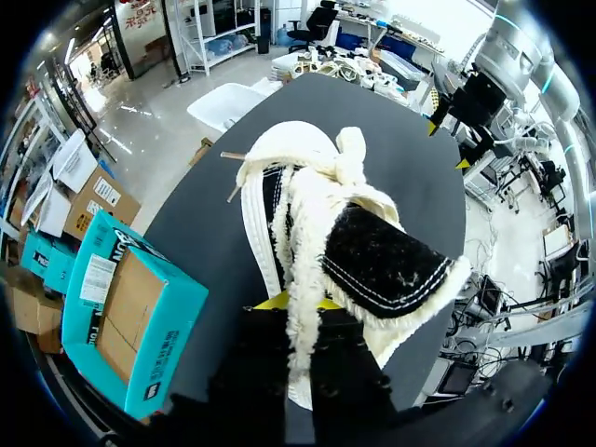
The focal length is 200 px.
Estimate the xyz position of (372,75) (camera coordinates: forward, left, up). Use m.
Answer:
(1.031, -0.500, 0.993)

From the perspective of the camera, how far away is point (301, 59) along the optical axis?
1087 millimetres

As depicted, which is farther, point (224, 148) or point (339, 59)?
point (339, 59)

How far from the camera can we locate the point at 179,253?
33.5 centimetres

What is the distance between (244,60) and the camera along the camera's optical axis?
224.0 cm

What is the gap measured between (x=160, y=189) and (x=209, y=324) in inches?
54.74

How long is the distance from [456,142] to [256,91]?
93.3cm

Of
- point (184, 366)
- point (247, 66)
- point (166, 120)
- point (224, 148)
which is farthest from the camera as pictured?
point (247, 66)

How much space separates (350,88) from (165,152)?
1.608m

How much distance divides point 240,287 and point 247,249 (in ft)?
0.234

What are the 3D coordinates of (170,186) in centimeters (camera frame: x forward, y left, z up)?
(125.5, 98.3, 24.6)

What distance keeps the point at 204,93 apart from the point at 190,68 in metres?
1.052

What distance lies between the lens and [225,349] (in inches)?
10.69

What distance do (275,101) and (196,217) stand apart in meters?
0.424

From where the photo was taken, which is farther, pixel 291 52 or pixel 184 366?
pixel 291 52

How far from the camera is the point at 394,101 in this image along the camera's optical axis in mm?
602

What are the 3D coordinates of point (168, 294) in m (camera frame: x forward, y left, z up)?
(0.188, 0.161, -0.093)

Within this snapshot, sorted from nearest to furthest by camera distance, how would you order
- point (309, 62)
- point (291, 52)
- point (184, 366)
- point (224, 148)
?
point (184, 366) < point (224, 148) < point (309, 62) < point (291, 52)

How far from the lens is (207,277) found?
32.3 cm

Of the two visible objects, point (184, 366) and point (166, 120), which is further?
point (166, 120)

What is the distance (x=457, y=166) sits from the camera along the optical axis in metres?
0.284

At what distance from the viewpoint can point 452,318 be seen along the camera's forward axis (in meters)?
0.867

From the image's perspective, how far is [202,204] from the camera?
0.381 meters
